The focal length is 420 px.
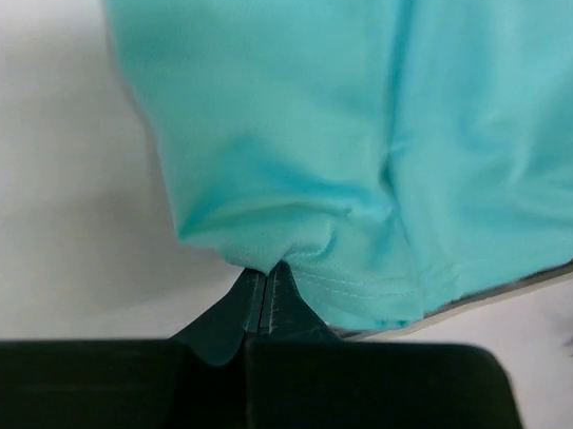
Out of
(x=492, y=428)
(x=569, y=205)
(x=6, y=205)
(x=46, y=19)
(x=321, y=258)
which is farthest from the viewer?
(x=569, y=205)

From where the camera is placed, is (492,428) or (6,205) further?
(6,205)

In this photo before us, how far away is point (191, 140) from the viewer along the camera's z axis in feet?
0.494

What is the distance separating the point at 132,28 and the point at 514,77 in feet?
0.513

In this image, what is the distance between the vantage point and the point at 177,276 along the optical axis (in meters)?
0.186

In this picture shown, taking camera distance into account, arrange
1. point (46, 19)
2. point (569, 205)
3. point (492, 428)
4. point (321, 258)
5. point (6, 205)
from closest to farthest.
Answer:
point (492, 428)
point (46, 19)
point (6, 205)
point (321, 258)
point (569, 205)

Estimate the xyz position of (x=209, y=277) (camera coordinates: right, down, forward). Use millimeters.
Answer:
(-36, 30, 193)

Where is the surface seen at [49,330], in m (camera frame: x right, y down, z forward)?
(-0.104, 0.051, 0.178)

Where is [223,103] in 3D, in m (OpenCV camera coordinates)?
(-0.022, -0.039, 0.148)

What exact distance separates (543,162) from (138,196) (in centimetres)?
19.1

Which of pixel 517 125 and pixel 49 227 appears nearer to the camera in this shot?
pixel 49 227

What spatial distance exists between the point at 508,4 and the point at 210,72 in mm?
119

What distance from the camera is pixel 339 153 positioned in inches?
6.75

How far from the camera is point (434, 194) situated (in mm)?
197

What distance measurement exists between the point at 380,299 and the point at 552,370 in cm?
33.2

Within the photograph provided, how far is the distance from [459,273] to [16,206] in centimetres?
21.4

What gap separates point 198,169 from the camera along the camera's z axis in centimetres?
15.7

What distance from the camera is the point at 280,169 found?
0.165 m

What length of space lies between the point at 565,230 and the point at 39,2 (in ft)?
0.855

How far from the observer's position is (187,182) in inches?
6.22

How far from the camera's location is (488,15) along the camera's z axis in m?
0.161

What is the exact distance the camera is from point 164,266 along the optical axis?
0.590 ft

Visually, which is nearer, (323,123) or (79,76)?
(79,76)
